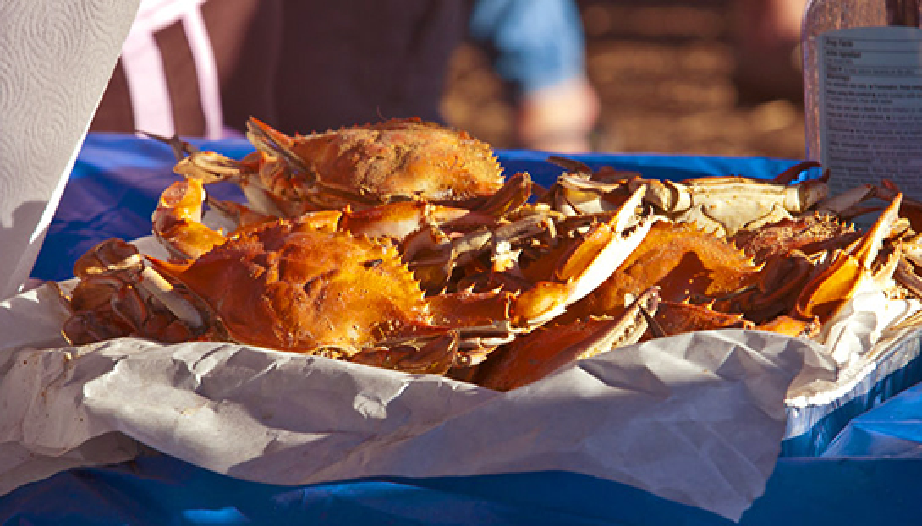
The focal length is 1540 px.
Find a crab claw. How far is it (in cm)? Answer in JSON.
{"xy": [565, 345], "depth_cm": 70.4}
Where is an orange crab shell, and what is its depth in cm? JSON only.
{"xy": [308, 290], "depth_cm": 72.3}
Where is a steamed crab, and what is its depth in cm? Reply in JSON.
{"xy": [323, 291], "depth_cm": 72.3}
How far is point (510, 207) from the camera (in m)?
0.826
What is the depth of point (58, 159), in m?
0.809
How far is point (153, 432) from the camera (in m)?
0.669
